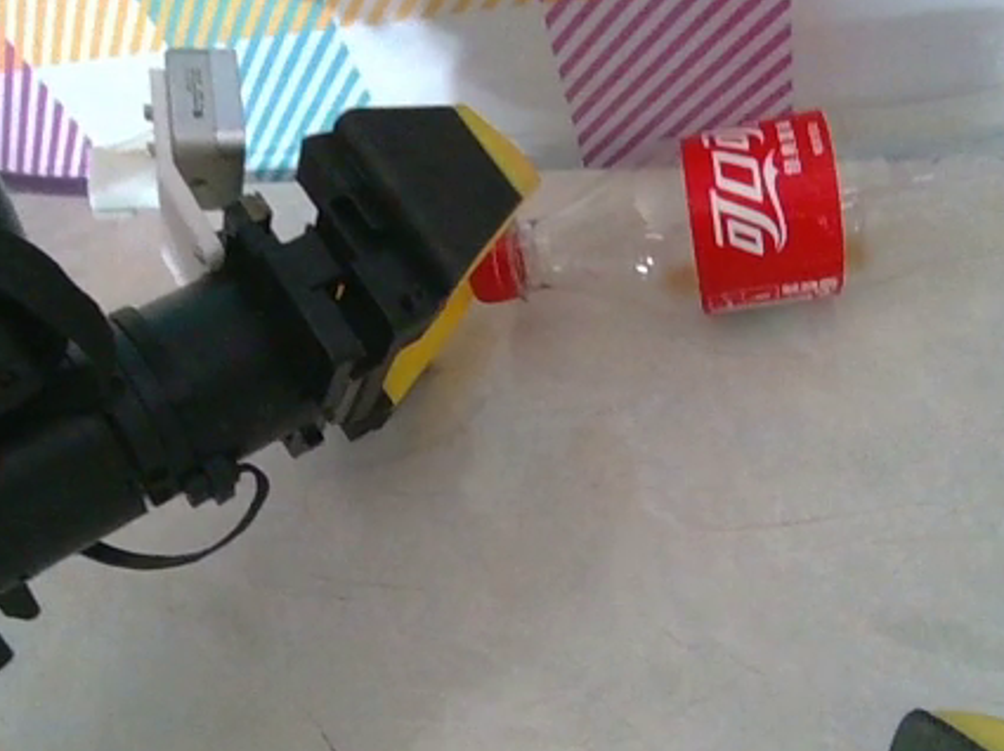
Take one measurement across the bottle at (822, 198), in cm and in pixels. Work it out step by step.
True size ~ 5.9 cm
Edges: (808, 112), (837, 291)
Apparent size = sqrt((837 - 808)**2 + (291 - 112)**2) = 181 px
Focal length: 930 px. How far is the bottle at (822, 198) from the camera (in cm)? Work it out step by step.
Distance from the camera = focal length * true size / apparent size = 930 * 5.9 / 181 = 30.3 cm
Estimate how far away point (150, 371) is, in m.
0.249
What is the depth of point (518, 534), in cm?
33.0
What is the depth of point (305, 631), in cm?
34.1
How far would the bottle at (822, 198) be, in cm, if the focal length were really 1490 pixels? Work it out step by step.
Distance from the camera = focal length * true size / apparent size = 1490 * 5.9 / 181 = 48.6 cm
